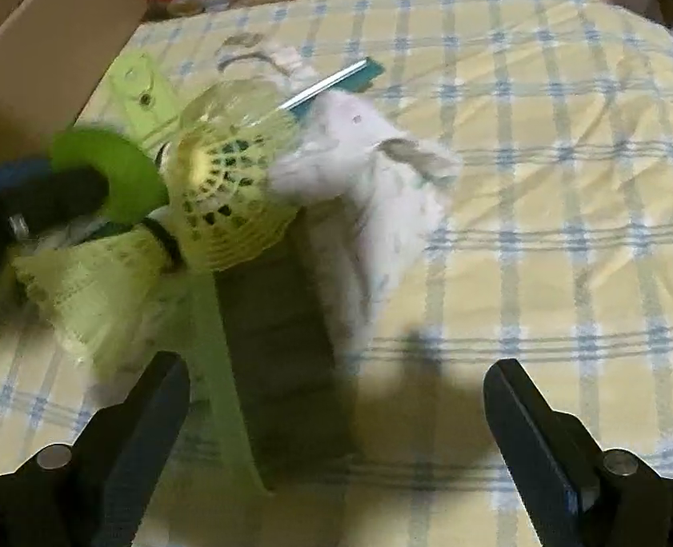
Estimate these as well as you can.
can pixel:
no can in this image
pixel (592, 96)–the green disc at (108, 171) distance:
22.7 cm
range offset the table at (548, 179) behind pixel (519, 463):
11.7 cm
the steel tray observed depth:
no steel tray in this image
